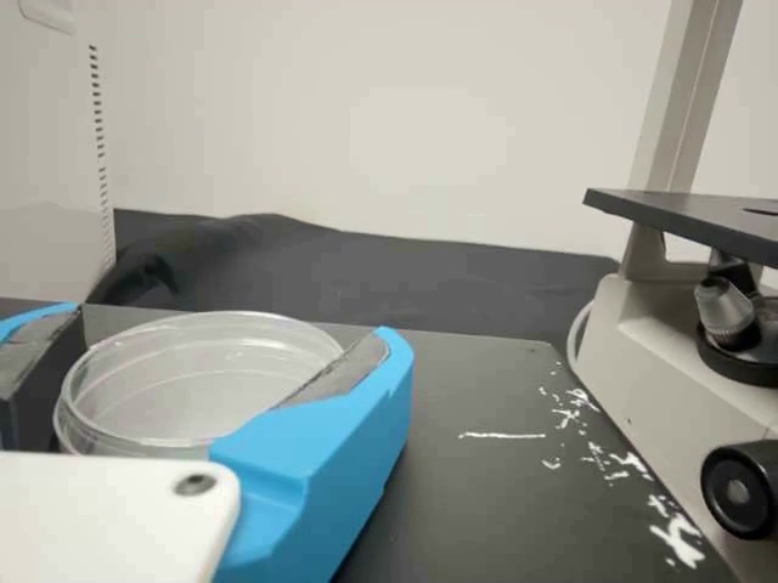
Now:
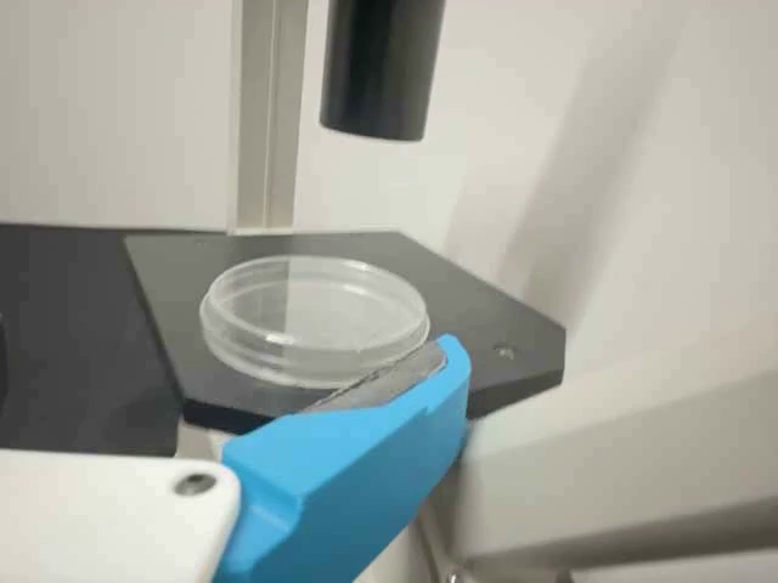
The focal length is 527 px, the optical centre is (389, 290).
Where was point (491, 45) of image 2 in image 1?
out of view
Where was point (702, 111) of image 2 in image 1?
out of view
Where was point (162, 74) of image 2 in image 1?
[524, 49]
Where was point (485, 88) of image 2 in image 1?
out of view
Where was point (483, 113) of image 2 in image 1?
out of view
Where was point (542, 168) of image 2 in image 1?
out of view
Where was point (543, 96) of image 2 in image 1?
out of view
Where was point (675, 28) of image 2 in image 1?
out of view
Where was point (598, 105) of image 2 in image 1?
out of view
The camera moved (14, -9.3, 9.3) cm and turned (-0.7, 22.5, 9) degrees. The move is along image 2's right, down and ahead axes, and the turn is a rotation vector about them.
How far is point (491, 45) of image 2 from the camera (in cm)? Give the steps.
In image 1: out of view, so can't triangulate
Depth ~ 42.6 cm
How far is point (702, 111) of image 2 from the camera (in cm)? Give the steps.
In image 1: out of view, so can't triangulate
Depth ~ 29.5 cm
